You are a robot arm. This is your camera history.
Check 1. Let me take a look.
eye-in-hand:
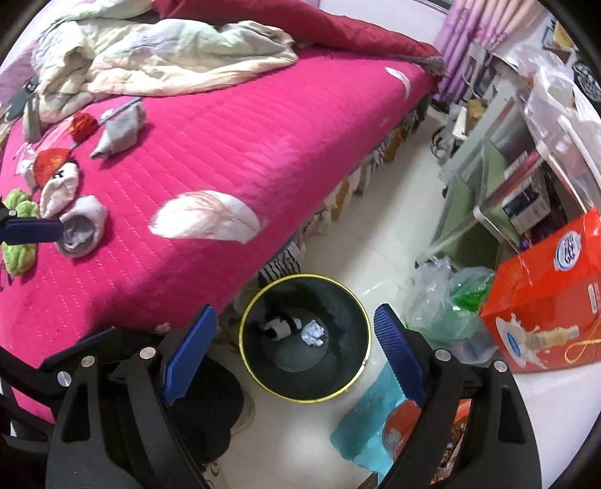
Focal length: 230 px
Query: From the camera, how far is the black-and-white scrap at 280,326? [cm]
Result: About 58.5 cm
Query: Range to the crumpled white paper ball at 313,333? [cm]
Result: About 58.8 cm
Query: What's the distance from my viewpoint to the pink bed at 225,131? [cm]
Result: About 24.8 cm
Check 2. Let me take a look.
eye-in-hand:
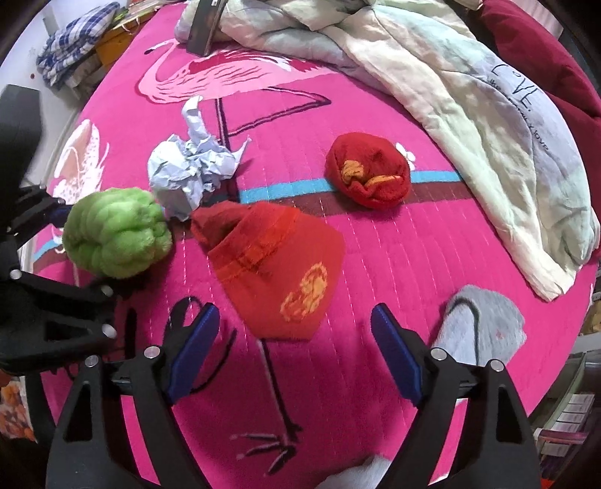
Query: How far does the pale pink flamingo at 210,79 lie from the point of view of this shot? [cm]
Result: About 23.0 cm
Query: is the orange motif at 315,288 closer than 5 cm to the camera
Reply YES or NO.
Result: NO
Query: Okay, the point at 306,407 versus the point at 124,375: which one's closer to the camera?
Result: The point at 124,375
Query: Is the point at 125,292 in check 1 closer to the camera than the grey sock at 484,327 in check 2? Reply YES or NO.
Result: NO
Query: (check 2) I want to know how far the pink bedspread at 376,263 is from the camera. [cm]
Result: About 15.3 cm
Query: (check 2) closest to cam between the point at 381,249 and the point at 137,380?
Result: The point at 137,380
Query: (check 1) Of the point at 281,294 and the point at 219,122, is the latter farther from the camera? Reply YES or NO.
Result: NO
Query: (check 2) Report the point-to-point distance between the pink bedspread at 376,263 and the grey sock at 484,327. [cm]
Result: About 9.0 cm
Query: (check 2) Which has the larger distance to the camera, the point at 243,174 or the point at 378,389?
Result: The point at 243,174
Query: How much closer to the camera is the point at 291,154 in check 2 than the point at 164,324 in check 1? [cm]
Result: 5.4 cm
